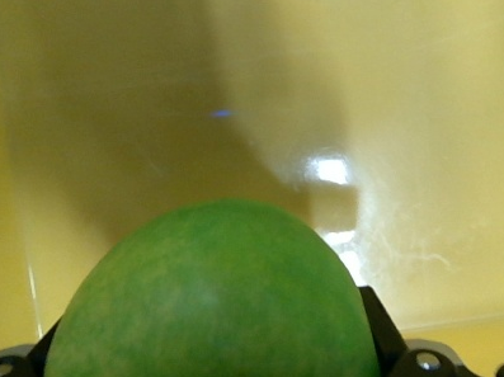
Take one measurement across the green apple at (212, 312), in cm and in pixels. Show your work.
Real size ≈ 6.9 cm
Opposite edges: (65, 312), (363, 312)
Size in pixels = 363 − 65 = 298 px
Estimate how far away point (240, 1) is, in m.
0.187
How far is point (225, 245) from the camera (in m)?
0.112
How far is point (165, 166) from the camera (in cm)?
18.8
